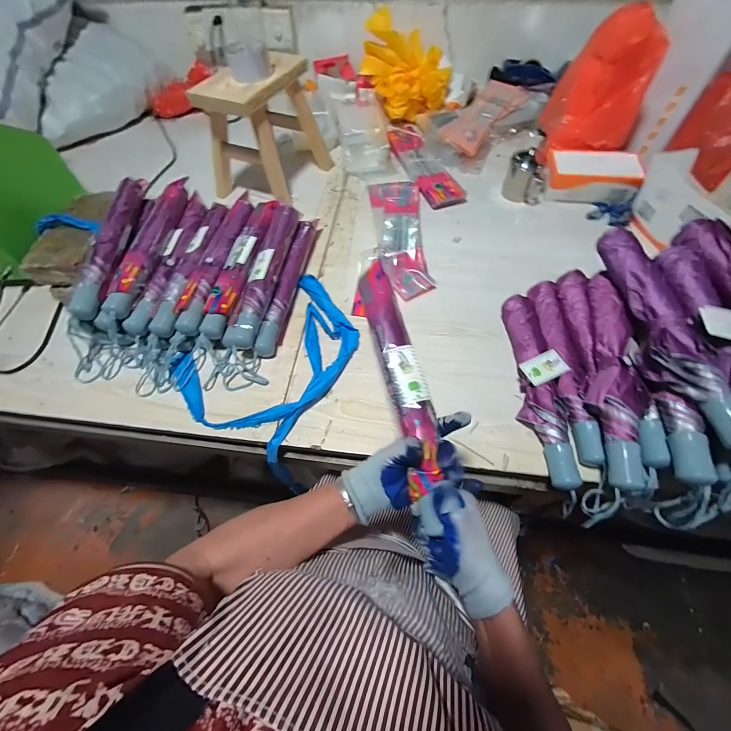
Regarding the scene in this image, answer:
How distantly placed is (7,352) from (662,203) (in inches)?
51.40

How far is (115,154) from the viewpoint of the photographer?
97.9 cm

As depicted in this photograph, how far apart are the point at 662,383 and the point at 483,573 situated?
1.142 feet

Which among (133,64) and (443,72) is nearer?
(443,72)

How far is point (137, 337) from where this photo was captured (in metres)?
0.59

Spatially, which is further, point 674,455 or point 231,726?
point 674,455

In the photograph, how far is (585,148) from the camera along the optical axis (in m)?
0.79

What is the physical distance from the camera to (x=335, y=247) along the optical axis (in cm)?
74.5

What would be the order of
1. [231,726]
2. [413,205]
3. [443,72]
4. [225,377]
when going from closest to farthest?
1. [231,726]
2. [225,377]
3. [413,205]
4. [443,72]

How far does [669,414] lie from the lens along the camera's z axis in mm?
441

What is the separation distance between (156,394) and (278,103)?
843 mm

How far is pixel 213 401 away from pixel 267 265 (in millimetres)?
261

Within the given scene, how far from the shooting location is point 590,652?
929mm

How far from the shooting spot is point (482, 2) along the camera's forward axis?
91.4cm

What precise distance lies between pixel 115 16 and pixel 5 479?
5.052ft

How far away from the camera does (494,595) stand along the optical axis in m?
0.32

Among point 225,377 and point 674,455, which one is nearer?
point 674,455

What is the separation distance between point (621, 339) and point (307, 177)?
2.611ft

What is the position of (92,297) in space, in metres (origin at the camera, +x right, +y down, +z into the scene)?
(-0.458, -0.114, 0.563)

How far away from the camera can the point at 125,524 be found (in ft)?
3.94

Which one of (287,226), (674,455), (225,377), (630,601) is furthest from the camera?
(630,601)

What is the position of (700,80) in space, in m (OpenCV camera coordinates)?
(0.690, -0.587, 0.694)

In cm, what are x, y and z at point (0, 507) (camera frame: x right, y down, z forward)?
(-130.8, 50.7, 120.5)
